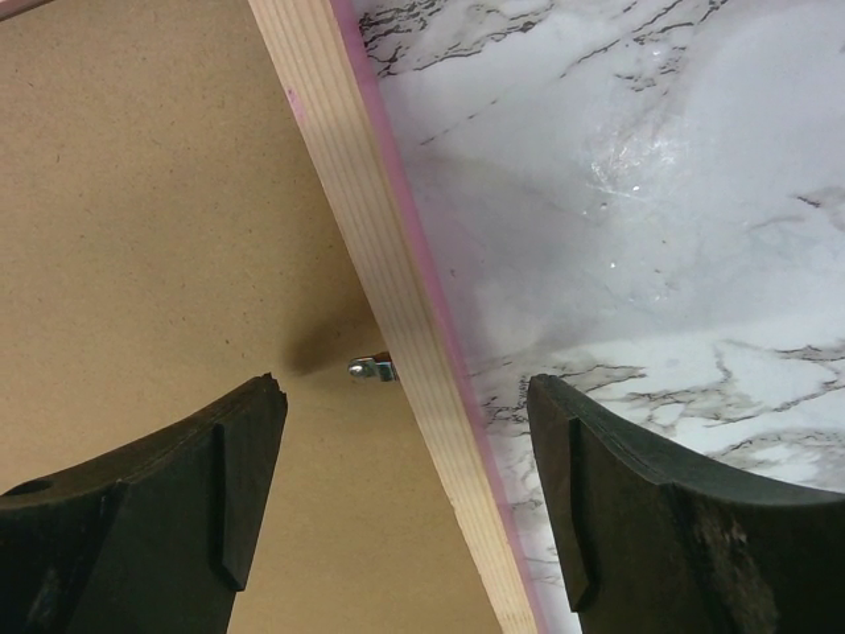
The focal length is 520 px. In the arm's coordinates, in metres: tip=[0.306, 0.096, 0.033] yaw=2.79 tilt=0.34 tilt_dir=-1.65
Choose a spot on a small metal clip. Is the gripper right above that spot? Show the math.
Small metal clip: pixel (376, 366)
Where the gripper would land: (407, 373)
Gap right in the picture ≈ -0.010 m
Gap up in the picture ≈ -0.002 m
Picture right, in the arm's axes = (cos(yaw), sin(yaw)) = (cos(2.79), sin(2.79)) = (-0.939, 0.344)
Picture up, in the arm's axes = (-sin(yaw), cos(yaw)) = (-0.344, -0.939)
Move = gap right × picture right + gap up × picture up = -0.010 × (-0.939, 0.344) + (-0.002) × (-0.344, -0.939) = (0.010, -0.002) m
New position = tip + move = (0.306, 0.096) + (0.010, -0.002) = (0.316, 0.094) m
Distance to move = √(0.010² + (-0.002)²) = 0.010 m
Lined up (within 0.02 m)? 0.010 < 0.02, so yes
